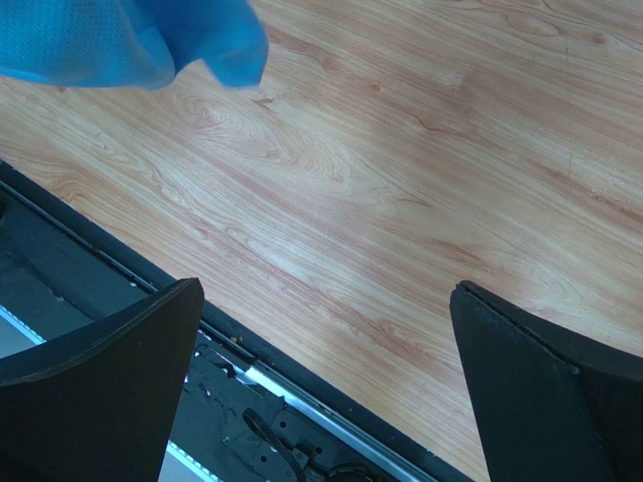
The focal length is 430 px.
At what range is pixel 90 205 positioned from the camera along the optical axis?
487 millimetres

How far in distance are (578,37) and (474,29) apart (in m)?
0.08

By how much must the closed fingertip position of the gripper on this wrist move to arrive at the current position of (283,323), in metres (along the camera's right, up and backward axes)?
(-0.037, -0.063, -0.268)

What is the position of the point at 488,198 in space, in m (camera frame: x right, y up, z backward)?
(0.143, 0.036, -0.366)

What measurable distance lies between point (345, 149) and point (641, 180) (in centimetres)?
24.2

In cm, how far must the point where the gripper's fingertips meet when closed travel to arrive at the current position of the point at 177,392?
5.6

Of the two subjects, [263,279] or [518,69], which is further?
[263,279]

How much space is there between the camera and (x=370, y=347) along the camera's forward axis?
0.39 metres

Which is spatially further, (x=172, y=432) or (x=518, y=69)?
(x=172, y=432)

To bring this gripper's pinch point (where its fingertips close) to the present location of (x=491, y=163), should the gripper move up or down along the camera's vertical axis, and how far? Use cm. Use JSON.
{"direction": "up", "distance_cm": 8.3}

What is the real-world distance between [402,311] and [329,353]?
0.08 meters

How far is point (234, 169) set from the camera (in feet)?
1.43

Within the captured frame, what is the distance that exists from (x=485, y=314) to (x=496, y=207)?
27.3 centimetres

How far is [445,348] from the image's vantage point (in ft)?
1.23

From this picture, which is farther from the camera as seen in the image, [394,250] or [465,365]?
[394,250]

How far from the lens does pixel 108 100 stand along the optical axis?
48.3 cm

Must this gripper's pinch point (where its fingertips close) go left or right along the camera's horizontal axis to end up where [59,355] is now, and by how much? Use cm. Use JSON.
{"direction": "left", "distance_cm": 5.2}

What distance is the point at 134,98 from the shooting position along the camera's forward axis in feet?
1.55

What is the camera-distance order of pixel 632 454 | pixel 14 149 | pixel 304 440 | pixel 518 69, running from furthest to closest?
1. pixel 14 149
2. pixel 304 440
3. pixel 518 69
4. pixel 632 454

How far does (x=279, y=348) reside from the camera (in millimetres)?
418

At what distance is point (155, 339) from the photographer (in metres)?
0.11

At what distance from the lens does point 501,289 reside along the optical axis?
1.186 ft

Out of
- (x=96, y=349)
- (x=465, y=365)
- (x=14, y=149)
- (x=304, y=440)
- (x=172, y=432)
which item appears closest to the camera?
(x=96, y=349)

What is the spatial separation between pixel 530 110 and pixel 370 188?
14.9cm

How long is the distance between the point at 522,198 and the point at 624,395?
0.33 m

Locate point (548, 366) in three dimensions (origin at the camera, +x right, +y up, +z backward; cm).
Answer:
(4.4, -2.4, -8.2)

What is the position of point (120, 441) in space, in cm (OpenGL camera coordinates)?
(-4.4, -4.4, -9.5)
